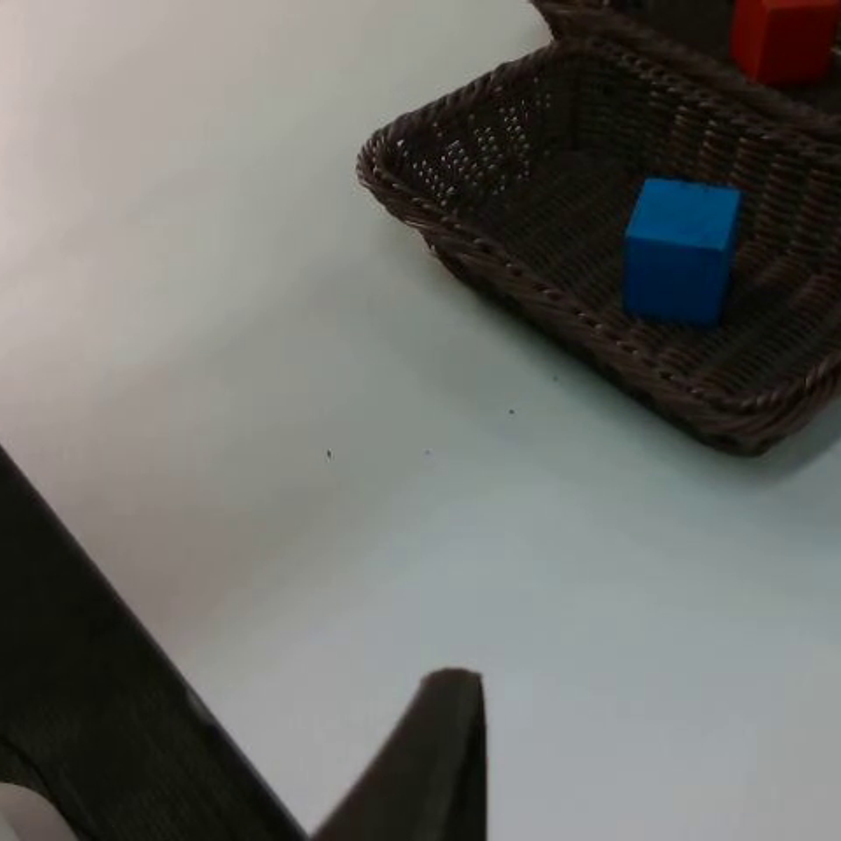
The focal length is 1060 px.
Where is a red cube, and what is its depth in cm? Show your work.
Position in the image: (784, 39)
Endpoints: (731, 42), (833, 42)
Size in the image = 833 - 731 = 102 px
True size ≈ 6.3 cm
Distance from the camera = focal length * true size / size in the image = 1060 * 6.3 / 102 = 65.5 cm
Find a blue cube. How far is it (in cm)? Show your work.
Position in the image: (682, 223)
Endpoints: (669, 319), (688, 182)
Size in the image = sqrt((688 - 669)^2 + (319 - 182)^2) = 138 px
True size ≈ 6.9 cm
Distance from the camera = focal length * true size / size in the image = 1060 * 6.9 / 138 = 53.0 cm
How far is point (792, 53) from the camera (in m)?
0.66
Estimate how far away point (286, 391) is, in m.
0.55
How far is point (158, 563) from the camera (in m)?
0.48
